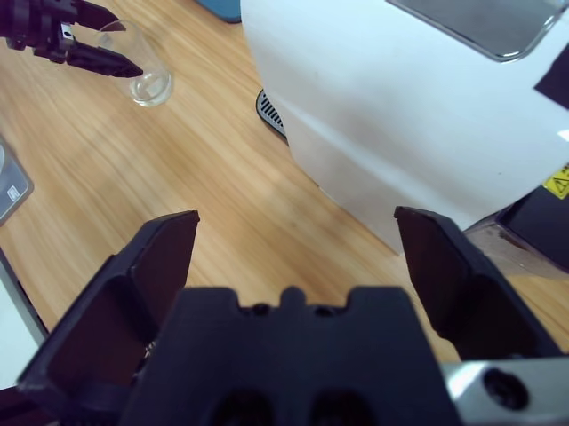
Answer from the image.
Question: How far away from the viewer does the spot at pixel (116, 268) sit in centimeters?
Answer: About 7.4 centimeters.

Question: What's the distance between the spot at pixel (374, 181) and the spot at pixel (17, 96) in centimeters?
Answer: About 62.7 centimeters.

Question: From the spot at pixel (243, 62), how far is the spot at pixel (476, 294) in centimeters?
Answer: About 42.4 centimeters.

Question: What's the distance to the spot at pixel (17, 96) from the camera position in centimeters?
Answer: About 44.1 centimeters.

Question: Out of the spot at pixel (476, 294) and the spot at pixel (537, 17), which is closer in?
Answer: The spot at pixel (476, 294).

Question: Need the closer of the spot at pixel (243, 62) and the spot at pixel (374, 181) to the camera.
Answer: The spot at pixel (374, 181).

